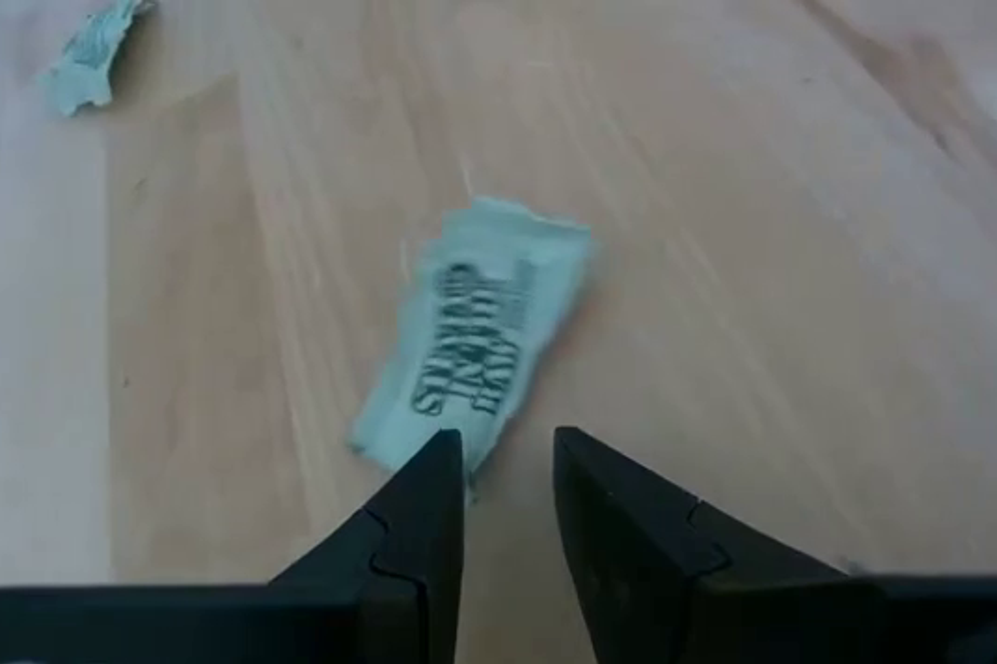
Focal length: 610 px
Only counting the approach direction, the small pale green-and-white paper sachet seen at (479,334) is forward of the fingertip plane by 15 mm.
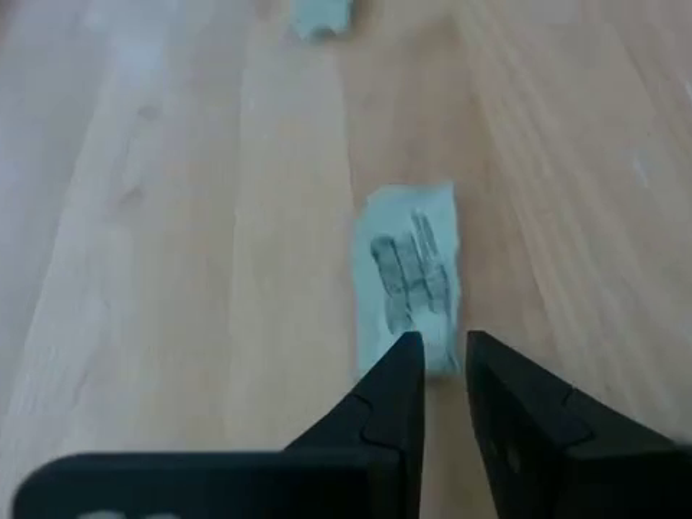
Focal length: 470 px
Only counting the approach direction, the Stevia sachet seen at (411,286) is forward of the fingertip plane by 24 mm.
